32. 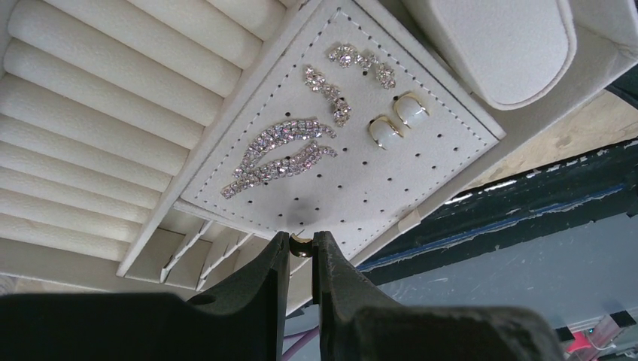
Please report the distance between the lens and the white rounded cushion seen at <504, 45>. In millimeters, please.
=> 101 mm
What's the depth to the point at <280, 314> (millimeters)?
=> 98 mm
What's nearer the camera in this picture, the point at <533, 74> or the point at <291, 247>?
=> The point at <533, 74>
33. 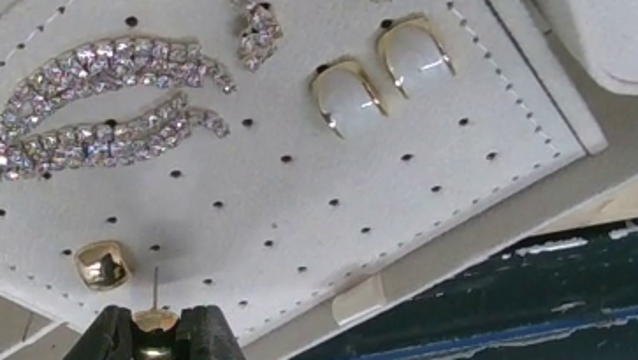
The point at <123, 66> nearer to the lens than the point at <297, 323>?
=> Yes
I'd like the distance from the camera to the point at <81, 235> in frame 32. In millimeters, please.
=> 149 mm
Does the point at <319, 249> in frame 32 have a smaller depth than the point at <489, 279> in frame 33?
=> Yes
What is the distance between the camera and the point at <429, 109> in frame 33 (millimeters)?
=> 138 mm
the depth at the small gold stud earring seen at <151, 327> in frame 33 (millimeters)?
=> 133 mm
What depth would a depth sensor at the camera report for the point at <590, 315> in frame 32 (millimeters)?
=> 613 mm
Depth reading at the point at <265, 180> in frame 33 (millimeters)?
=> 141 mm
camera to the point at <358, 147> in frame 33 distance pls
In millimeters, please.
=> 140 mm
